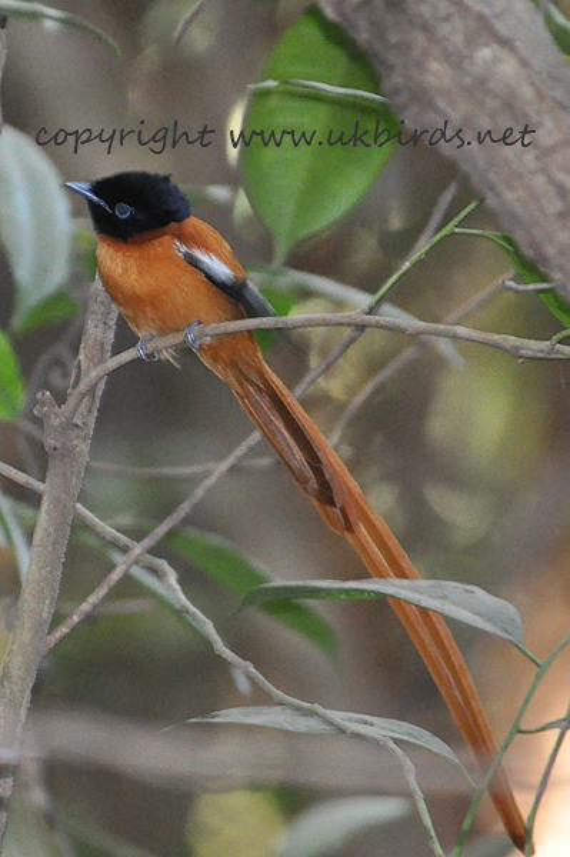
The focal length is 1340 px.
- I'm curious how long the bird is. Measure in cm. Leave out the unit.
= 32.3
- What's the distance to the green leaf at (415,594) from the camera position? Measure in cm. Leave out the unit.
= 44.2
- How far back from the lens is the thin twig at (150,543)? Measure in cm. Leave out the unit.
= 52.6
- How far is the elongated leaf at (326,729) from where the picture was taken? Measure in cm. Leave out the unit.
= 47.6
- What's the actual width across the thin twig at (150,543)? Measure in cm. Leave out the unit.
= 0.5
